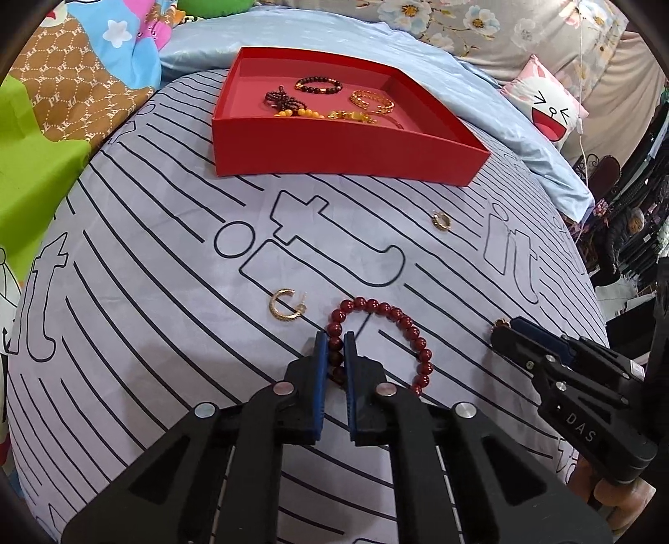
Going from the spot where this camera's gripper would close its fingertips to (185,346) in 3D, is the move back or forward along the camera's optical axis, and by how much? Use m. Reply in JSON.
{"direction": "back", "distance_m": 0.022}

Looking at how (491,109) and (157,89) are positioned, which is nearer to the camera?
(157,89)

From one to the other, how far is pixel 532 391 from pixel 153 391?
9.96 inches

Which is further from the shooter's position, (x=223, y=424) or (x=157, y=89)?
(x=157, y=89)

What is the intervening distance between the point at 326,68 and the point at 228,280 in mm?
335

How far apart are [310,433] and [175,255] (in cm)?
12.3

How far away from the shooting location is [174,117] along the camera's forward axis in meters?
0.191

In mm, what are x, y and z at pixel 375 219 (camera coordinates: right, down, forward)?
(29, -37, 178)

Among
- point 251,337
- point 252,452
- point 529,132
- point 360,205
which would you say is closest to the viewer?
point 252,452

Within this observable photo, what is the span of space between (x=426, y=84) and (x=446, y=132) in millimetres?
177

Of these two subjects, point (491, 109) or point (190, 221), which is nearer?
point (190, 221)

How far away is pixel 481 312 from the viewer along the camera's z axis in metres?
0.164

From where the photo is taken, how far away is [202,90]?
0.231m

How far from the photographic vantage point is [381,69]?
296 millimetres

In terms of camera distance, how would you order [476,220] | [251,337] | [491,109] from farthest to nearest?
[491,109]
[476,220]
[251,337]

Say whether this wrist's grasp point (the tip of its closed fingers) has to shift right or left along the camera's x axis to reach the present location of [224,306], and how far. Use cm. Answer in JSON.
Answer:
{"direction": "left", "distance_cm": 5.7}

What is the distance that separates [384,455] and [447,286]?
4.56 inches

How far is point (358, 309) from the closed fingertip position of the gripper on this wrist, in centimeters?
2.3

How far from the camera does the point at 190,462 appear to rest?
0.133 feet

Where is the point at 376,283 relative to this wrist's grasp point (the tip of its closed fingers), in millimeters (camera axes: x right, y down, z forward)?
(25, -28, 23)

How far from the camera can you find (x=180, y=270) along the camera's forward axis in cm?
12.6

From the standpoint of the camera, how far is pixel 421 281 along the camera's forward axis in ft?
0.534

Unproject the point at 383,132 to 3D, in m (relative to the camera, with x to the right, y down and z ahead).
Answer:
(0.034, -0.098, 0.159)

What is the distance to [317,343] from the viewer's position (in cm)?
10.7

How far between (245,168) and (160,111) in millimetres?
169

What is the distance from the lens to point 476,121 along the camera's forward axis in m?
0.367

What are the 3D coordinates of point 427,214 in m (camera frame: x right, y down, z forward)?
(0.076, -0.046, 0.196)
